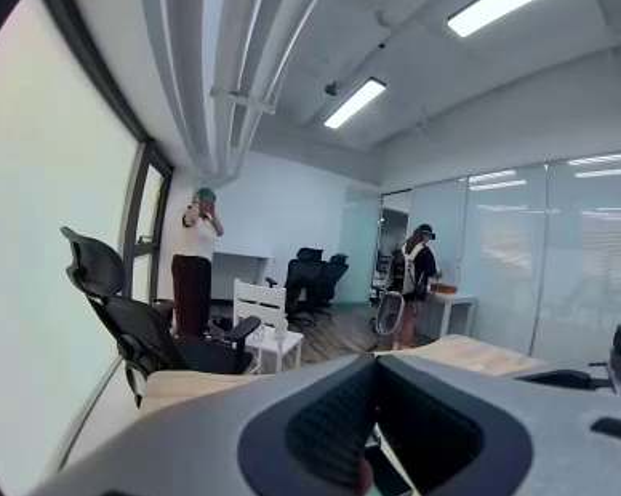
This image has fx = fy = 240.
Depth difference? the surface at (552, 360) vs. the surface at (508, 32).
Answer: 0.23 m
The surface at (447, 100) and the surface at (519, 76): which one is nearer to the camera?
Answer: the surface at (519, 76)
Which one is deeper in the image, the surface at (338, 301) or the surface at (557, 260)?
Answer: the surface at (338, 301)
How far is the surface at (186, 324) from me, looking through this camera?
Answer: 2.19 m
